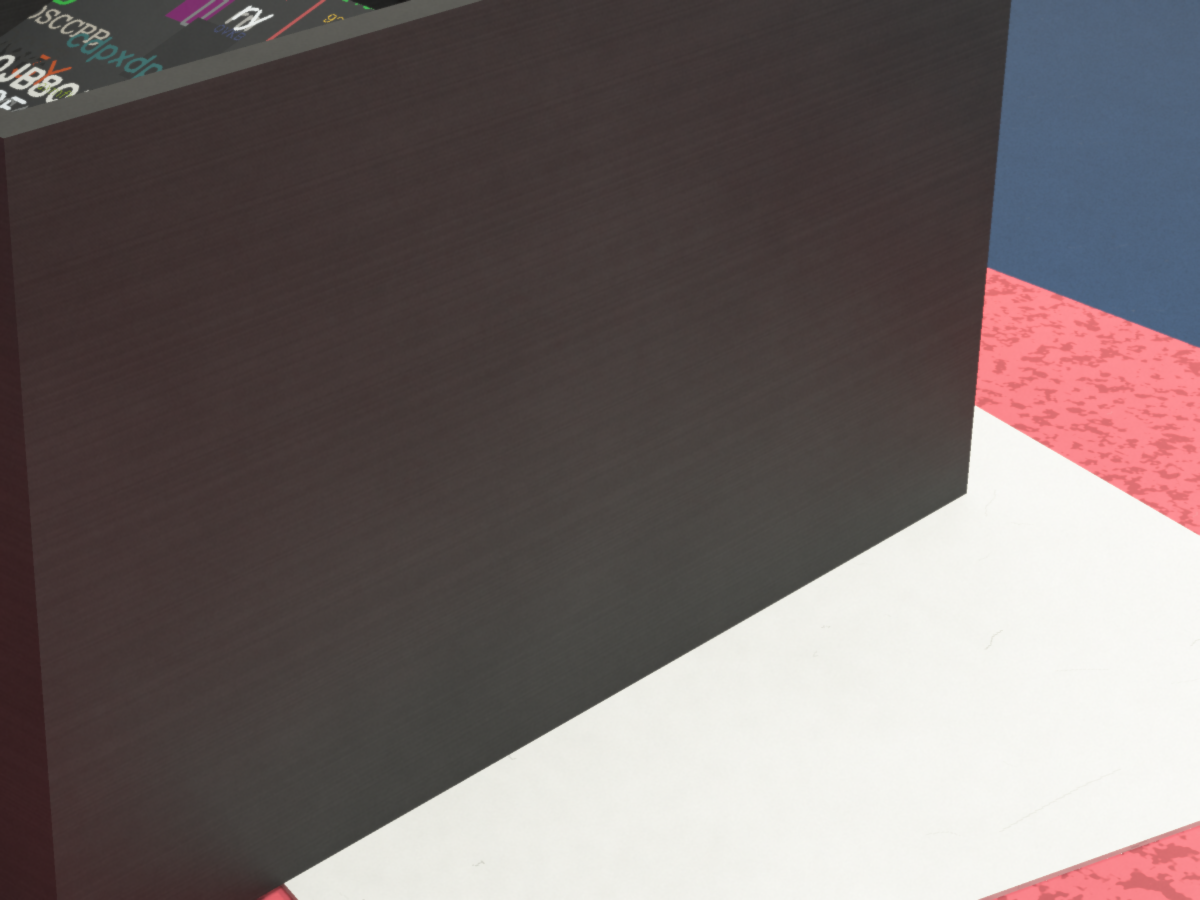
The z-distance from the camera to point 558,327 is 57 cm.
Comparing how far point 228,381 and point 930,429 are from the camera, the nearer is point 228,381.
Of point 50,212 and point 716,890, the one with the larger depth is point 716,890.
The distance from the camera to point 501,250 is 55 cm.
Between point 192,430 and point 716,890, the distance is 15 cm.
